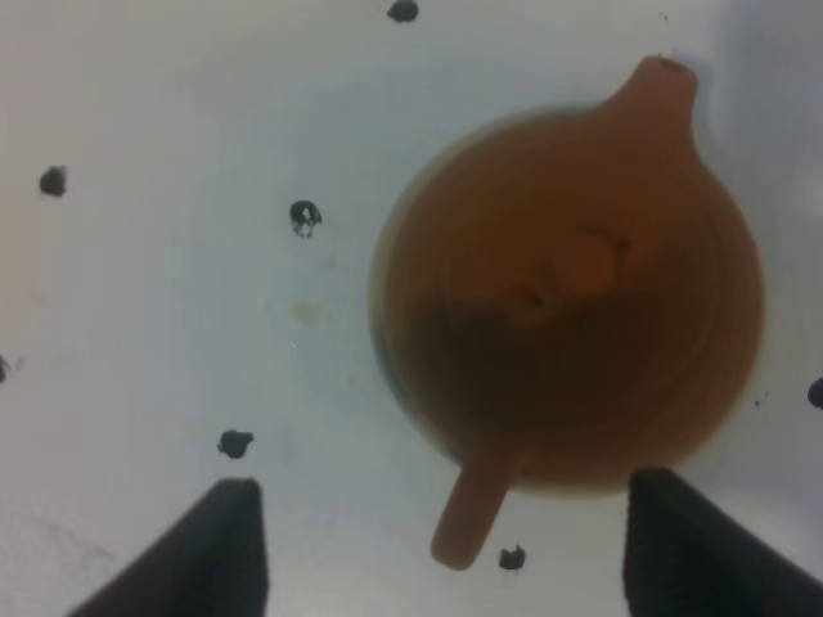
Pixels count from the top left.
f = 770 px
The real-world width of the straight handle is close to 1.1 cm.
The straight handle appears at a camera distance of 16.8 cm.
